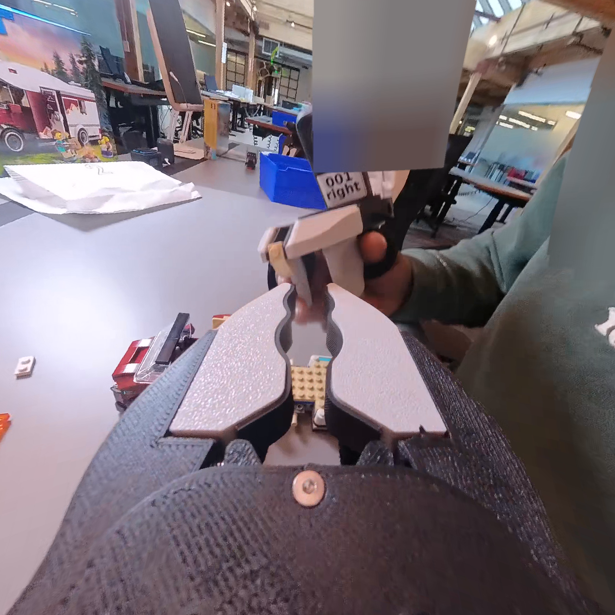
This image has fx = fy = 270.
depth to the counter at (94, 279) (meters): 0.304
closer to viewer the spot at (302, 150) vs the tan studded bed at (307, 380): tan studded bed at (307, 380)
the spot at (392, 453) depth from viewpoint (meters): 0.063
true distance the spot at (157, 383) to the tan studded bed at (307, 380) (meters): 0.165
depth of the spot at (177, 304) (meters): 0.300
